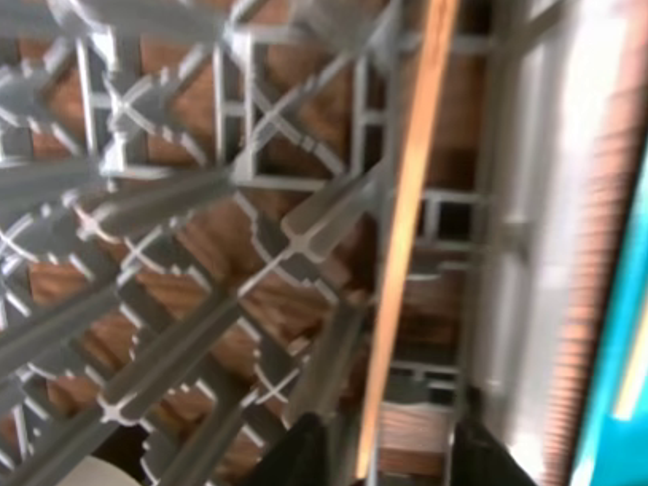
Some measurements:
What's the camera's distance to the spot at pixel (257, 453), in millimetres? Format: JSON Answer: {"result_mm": 244}
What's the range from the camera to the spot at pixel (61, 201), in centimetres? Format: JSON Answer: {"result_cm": 22.1}
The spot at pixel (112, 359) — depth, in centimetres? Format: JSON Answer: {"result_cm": 25.2}
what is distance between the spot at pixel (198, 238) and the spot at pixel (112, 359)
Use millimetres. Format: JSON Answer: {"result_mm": 78}
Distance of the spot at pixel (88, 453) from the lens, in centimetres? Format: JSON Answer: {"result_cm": 22.7}
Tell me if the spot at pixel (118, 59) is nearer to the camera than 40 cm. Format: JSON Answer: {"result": true}
